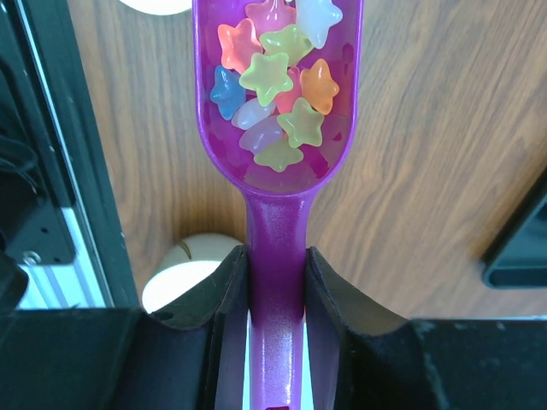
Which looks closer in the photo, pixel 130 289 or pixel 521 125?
pixel 521 125

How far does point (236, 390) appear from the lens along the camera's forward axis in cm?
9.3

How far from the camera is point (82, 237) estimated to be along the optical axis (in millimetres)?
327

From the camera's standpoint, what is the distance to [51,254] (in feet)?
1.08

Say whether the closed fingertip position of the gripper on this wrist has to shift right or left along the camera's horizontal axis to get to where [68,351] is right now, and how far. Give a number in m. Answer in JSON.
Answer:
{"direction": "left", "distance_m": 0.019}

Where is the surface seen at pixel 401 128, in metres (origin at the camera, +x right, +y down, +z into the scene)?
(0.104, -0.070, 0.287)

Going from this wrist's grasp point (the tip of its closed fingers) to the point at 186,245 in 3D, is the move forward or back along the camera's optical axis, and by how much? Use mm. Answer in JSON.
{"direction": "forward", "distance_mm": 152}

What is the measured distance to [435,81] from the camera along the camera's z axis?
26.3 centimetres

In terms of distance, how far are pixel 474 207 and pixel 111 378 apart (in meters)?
0.40

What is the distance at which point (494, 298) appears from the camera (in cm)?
48.6

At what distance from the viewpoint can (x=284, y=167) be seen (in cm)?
12.0

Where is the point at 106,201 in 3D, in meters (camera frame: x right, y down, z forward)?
(-0.168, -0.009, 0.323)

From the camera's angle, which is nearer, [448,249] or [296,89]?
[296,89]

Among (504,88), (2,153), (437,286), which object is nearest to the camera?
(2,153)

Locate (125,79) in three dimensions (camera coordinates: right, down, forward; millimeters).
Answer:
(-111, -94, 238)

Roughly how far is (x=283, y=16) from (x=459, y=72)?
208mm

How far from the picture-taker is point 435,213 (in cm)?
35.9

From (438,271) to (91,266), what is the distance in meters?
0.41

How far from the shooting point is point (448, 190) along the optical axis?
13.37 inches

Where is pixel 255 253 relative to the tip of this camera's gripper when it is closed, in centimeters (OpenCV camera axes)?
(-0.7, -0.2, -2.6)

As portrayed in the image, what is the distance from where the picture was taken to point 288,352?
0.424ft

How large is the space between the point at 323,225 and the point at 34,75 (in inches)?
10.73

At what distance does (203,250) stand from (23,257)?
18.9 centimetres

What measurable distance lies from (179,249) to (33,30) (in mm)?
188

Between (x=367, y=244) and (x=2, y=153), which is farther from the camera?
(x=367, y=244)

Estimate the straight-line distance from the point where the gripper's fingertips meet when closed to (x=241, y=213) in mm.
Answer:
186

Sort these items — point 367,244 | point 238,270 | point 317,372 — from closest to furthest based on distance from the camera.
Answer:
point 317,372 < point 238,270 < point 367,244
